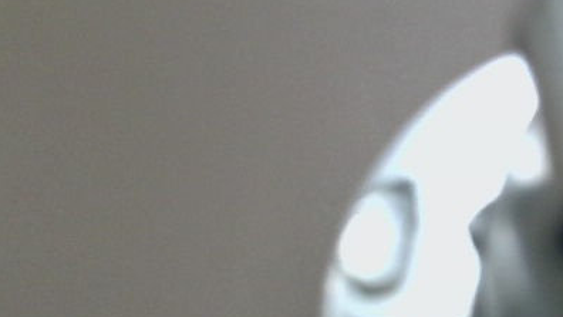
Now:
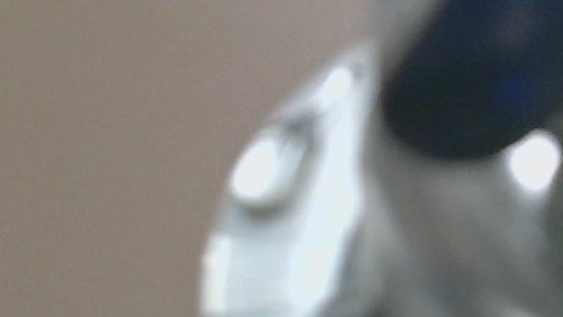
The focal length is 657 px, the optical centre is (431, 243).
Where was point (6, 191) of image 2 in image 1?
[10, 84]
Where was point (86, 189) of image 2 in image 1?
[91, 83]
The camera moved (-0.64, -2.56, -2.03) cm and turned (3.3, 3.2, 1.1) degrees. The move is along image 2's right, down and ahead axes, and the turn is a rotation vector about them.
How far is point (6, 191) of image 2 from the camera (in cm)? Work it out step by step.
In image 1: (10, 84)
Lens distortion: small
Without the rotation = (10, 84) rotated by (-3.3, -3.2, -1.1) degrees = (-41, 127)
Parallax in y = 127 - 191 = -64 px
Pixels from centre = 127 - 243 = -116 px
Depth = (focal length * move down - pixels from centre * move ahead) / parallax = (657 * (-2.56) - (-116) * (-2.03)) / (-64) = (-1681.92 - 235.48) / (-64) = -1917.4 / (-64) = 30.0 cm
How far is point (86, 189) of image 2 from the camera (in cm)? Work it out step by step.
In image 1: (91, 83)
Lens distortion: small
Without the rotation = (91, 83) rotated by (-3.3, -3.2, -1.1) degrees = (45, 125)
Parallax in y = 125 - 189 = -64 px
Pixels from centre = 125 - 243 = -118 px
Depth = (focal length * move down - pixels from centre * move ahead) / parallax = (657 * (-2.56) - (-118) * (-2.03)) / (-64) = (-1681.92 - 239.54) / (-64) = -1921.46 / (-64) = 30.0 cm
